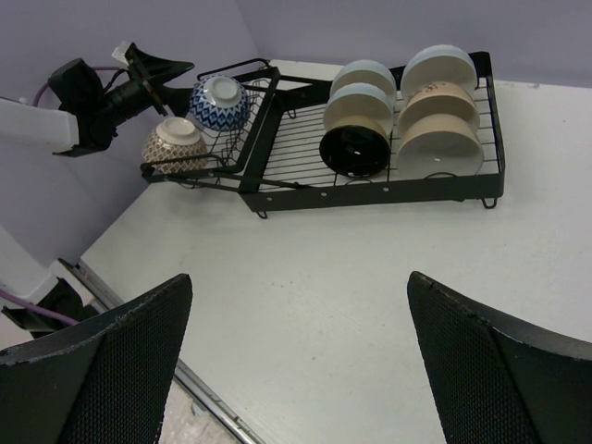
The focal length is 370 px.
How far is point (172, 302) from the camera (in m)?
0.12
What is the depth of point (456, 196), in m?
0.51
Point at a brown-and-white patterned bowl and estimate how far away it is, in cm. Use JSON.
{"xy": [176, 139], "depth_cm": 60.7}
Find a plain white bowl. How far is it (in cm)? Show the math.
Position in the image: (440, 62)
Edges: (402, 74), (475, 68)
Span in pixels = sqrt((475 - 402)**2 + (74 - 68)**2) = 73 px
Actual span ~ 10.9 cm
Distance = focal length * actual span / span in pixels = 370 * 10.9 / 73 = 55.2 cm
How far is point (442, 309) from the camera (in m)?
0.11
